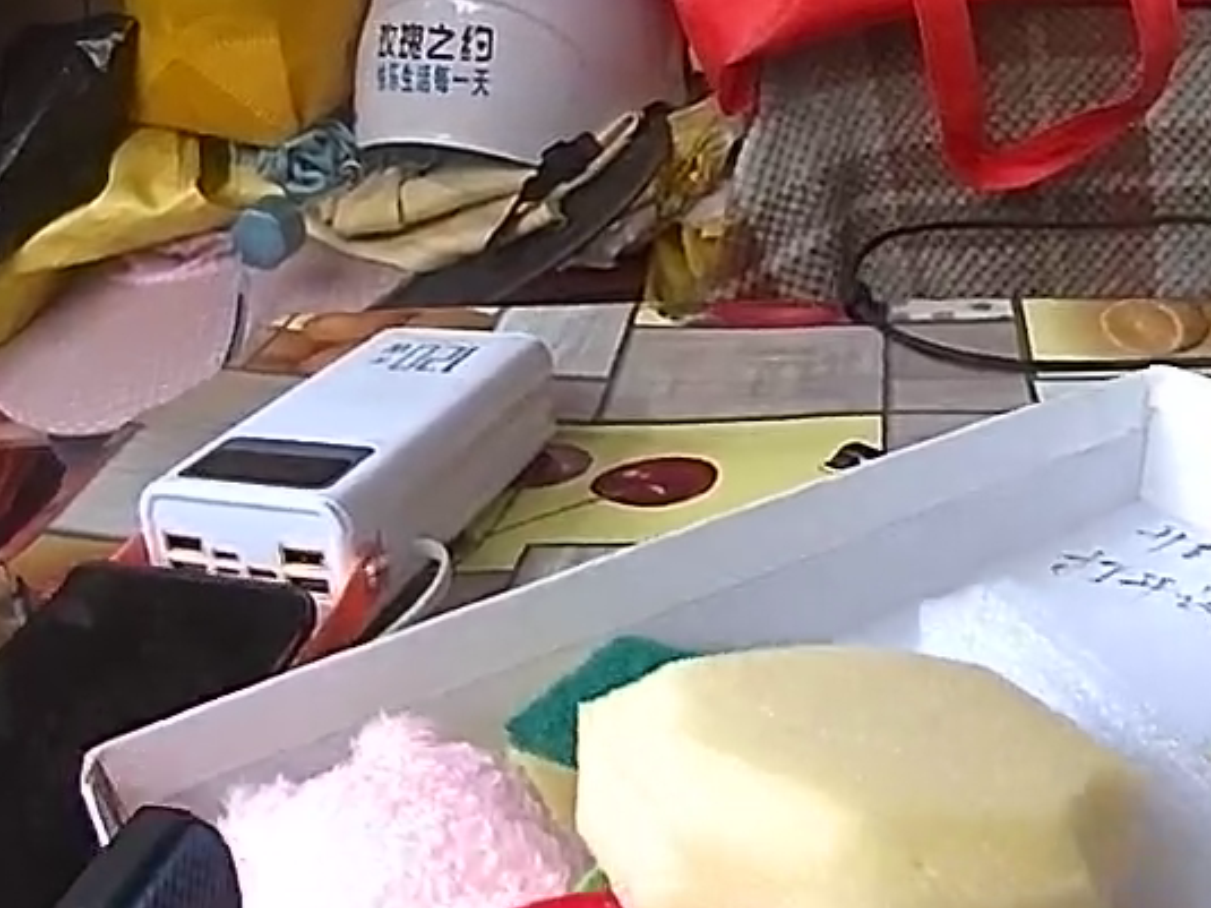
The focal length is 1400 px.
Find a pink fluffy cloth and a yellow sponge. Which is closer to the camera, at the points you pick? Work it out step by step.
Pink fluffy cloth: at (383, 843), depth ≈ 19.4 cm
Yellow sponge: at (859, 843), depth ≈ 13.8 cm
Compare the depths: 13.8 < 19.4
Closer to the camera: yellow sponge
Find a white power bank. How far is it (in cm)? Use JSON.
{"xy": [361, 456], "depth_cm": 35.8}
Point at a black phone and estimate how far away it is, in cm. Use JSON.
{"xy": [44, 798], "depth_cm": 24.3}
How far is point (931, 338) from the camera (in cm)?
54.7
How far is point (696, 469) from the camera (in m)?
0.45
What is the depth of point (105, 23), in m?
0.76
